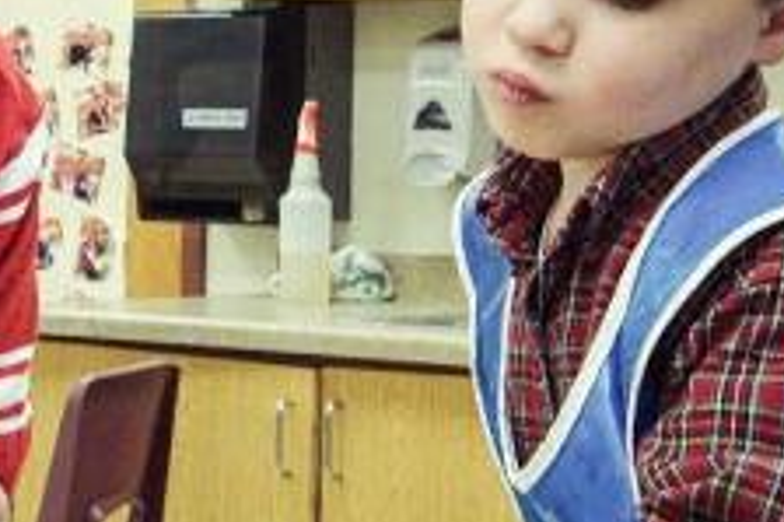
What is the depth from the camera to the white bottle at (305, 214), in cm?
374.8
